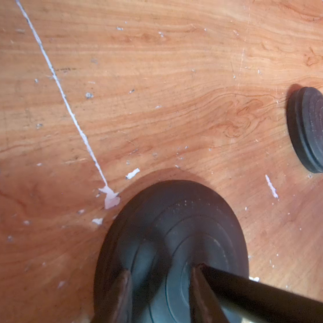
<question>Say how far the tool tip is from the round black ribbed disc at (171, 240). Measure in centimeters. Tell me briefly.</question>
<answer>Roughly 2.1cm.</answer>
